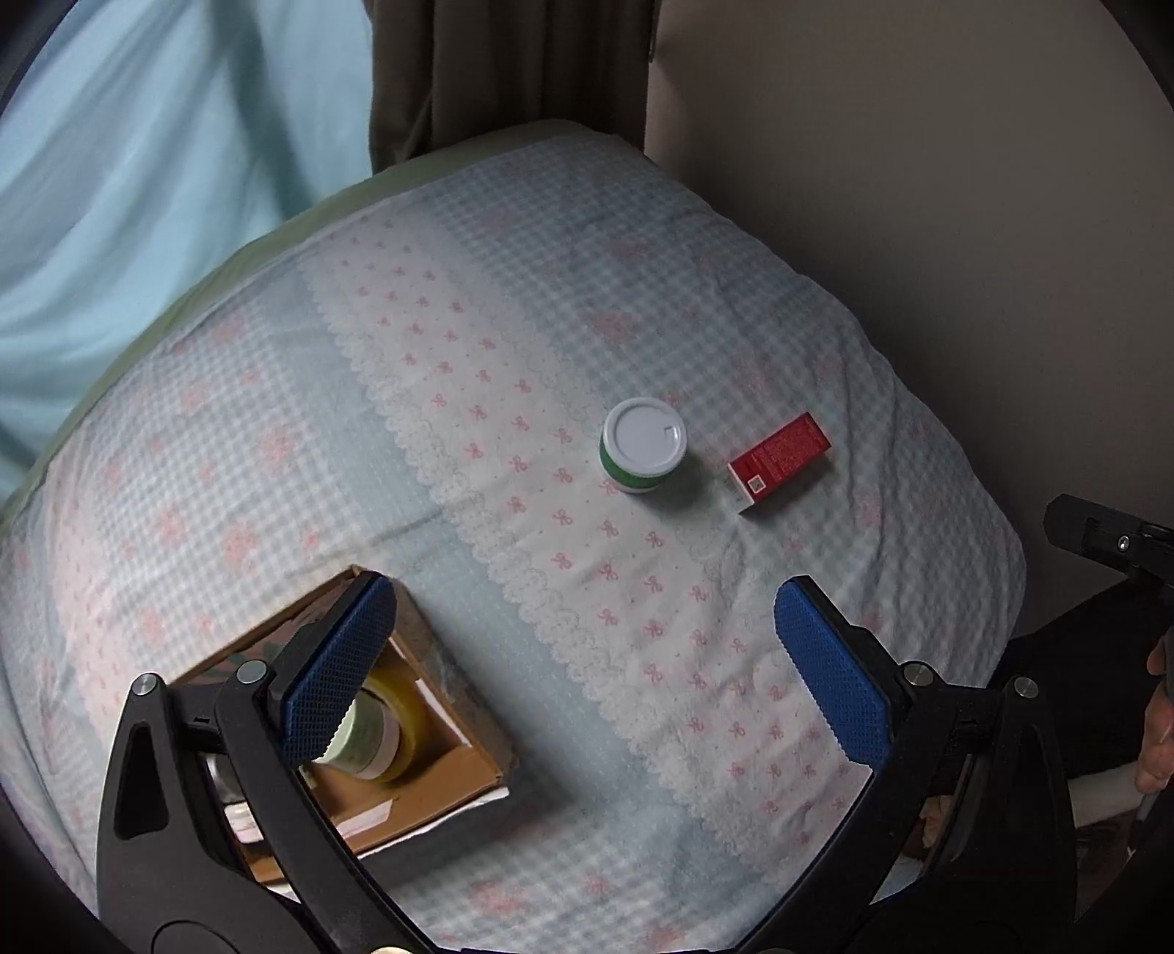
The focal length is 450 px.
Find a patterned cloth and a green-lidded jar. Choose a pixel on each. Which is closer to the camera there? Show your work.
Patterned cloth: pixel (397, 402), depth ≈ 39.9 cm
Green-lidded jar: pixel (642, 442), depth ≈ 35.4 cm
Comparison: 35.4 < 39.9
Closer: green-lidded jar
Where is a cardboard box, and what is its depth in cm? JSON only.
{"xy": [462, 770], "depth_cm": 23.9}
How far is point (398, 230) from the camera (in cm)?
48.0
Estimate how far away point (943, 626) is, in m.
0.34
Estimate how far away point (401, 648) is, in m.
0.24
